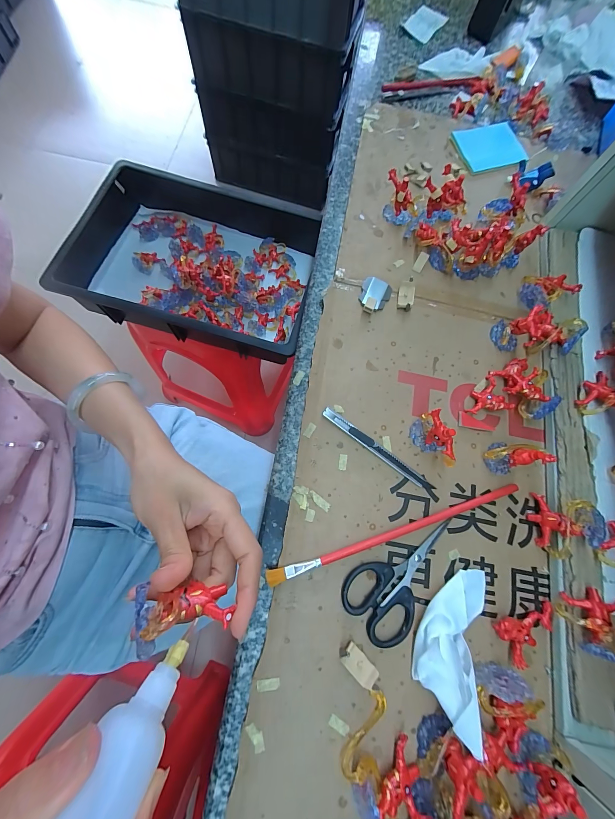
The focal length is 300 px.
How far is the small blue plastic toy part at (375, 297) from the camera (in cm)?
35.2
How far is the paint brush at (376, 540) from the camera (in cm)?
28.0
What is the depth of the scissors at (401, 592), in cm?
27.1
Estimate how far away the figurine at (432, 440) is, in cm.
29.3
